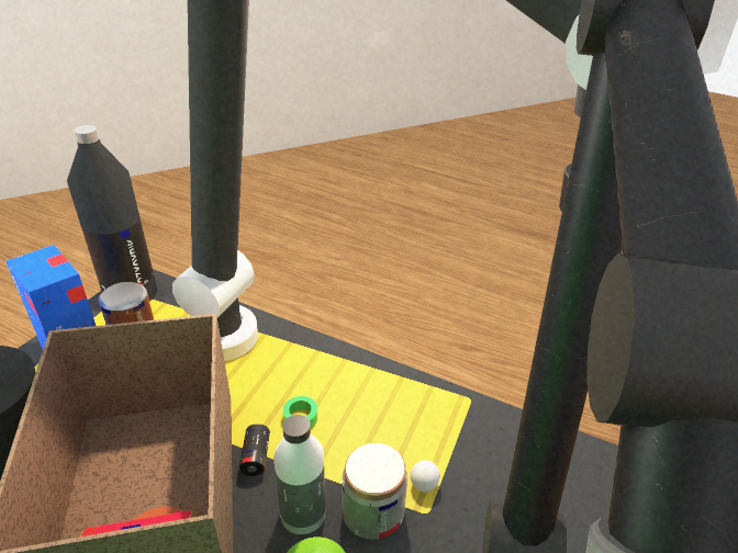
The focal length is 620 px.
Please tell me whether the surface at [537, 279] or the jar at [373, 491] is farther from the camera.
The surface at [537, 279]

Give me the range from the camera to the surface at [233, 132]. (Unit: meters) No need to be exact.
0.77 m

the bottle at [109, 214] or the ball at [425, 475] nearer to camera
The ball

